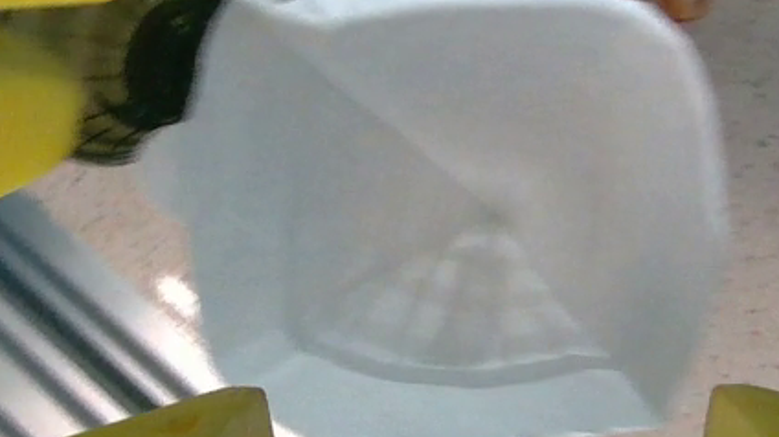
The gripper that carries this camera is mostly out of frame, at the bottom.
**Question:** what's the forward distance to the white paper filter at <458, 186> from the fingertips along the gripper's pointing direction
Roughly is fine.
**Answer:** The gripper's remaining advance to be level with the white paper filter at <458, 186> is 11 centimetres.

